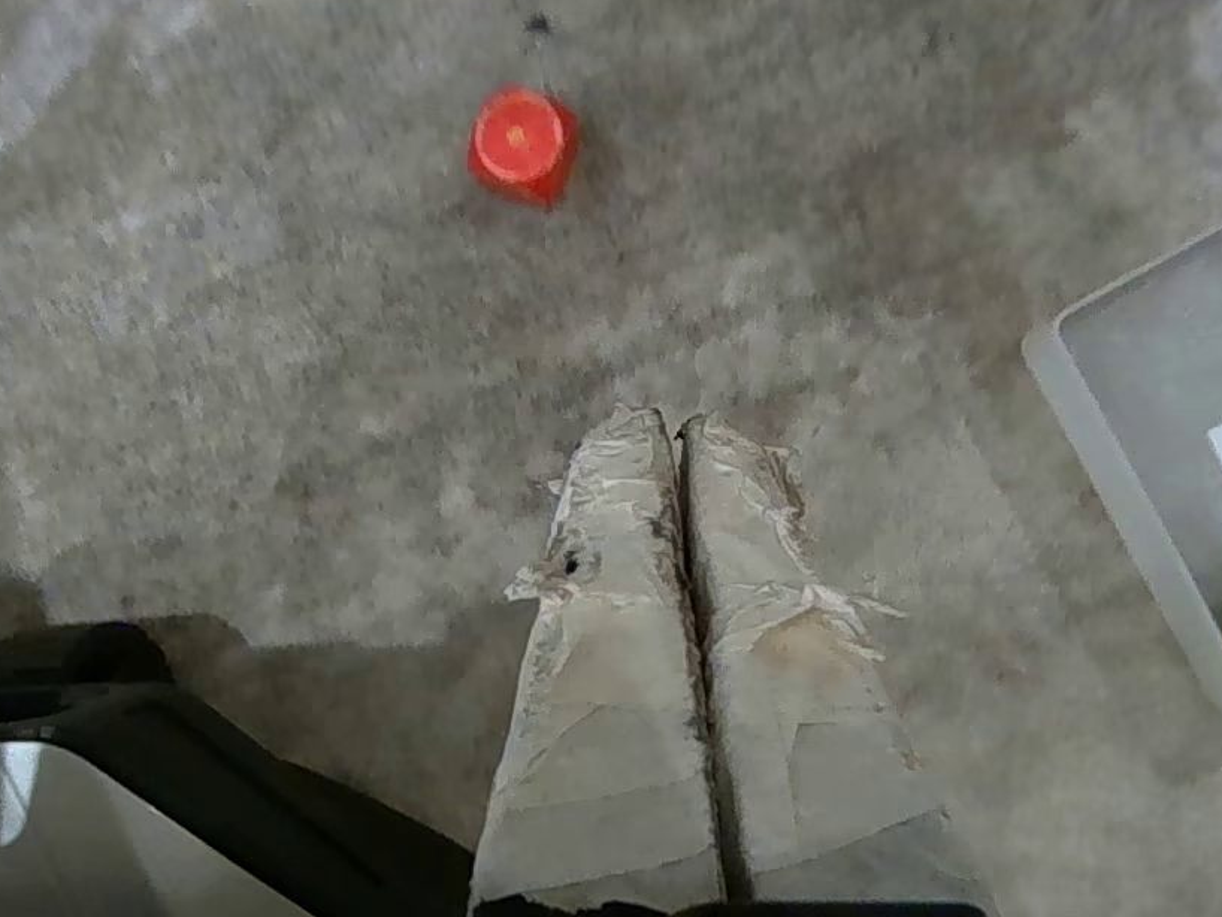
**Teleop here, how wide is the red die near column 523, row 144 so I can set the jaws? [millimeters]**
Around 57mm across.

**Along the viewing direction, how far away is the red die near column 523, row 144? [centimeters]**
51cm.

